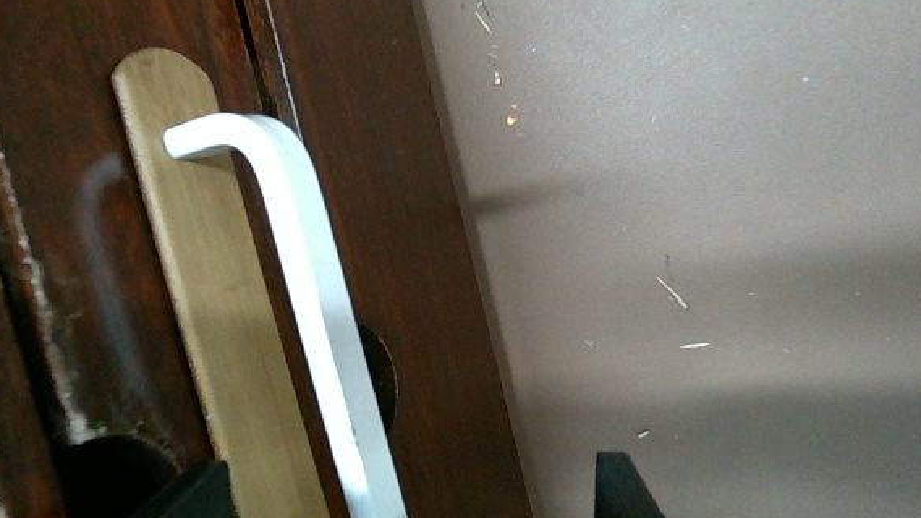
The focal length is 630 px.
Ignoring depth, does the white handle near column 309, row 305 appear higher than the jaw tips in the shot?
yes
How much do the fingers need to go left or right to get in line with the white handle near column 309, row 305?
0.8in to the left
